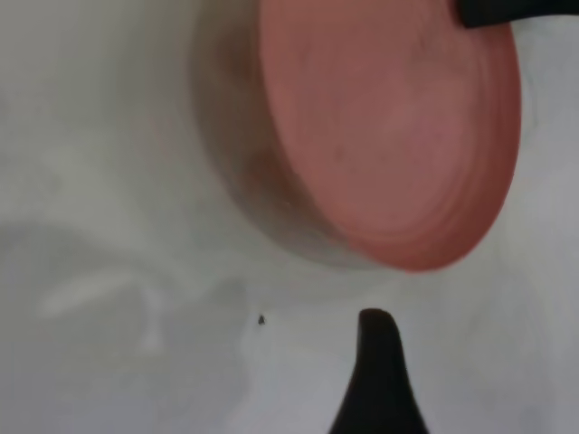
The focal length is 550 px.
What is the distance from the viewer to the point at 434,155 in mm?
333

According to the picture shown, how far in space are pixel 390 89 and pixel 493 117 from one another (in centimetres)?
7.8

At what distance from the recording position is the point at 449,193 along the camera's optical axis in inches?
13.16

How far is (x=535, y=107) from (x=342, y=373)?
0.254 m

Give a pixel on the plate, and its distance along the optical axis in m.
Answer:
(390, 136), 0.316 m

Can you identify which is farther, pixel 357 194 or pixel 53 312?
pixel 357 194

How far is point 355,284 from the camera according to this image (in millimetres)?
314

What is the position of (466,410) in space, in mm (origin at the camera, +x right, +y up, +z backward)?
(108, -119, -354)

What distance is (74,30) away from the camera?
0.803ft

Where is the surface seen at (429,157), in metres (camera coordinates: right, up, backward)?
(0.080, 0.039, -0.331)

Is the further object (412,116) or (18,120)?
(412,116)

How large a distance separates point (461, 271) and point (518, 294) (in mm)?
58

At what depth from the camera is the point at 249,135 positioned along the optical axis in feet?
0.939

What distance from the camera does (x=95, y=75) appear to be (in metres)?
0.248

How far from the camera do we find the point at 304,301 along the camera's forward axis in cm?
29.6

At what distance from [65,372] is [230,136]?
0.132m

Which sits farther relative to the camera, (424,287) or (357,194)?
(424,287)

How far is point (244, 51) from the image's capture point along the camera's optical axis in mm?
289
